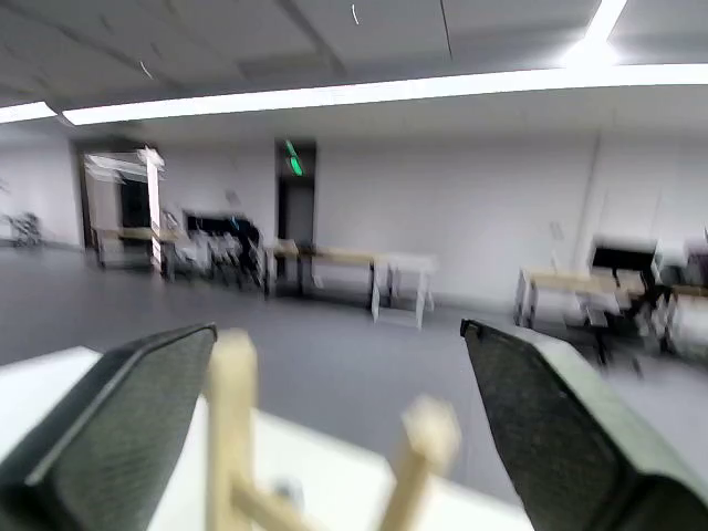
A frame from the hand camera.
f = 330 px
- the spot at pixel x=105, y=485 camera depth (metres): 0.06
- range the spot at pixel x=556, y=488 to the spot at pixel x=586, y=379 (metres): 0.02
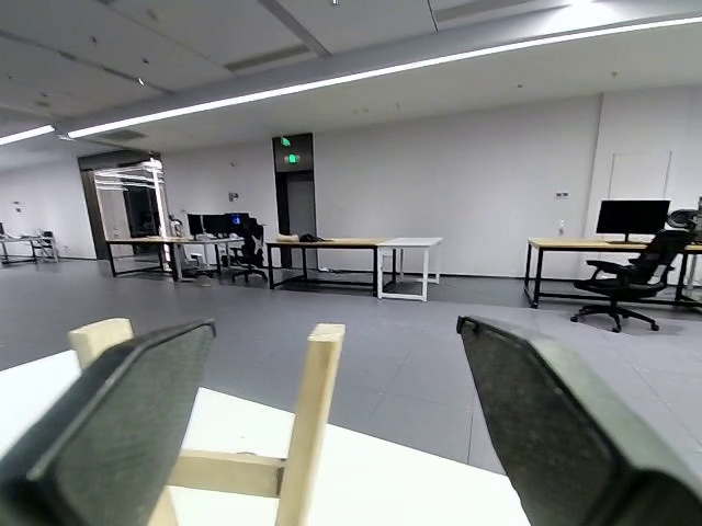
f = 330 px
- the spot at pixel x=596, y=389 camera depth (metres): 0.06
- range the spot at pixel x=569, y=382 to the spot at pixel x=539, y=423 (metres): 0.01
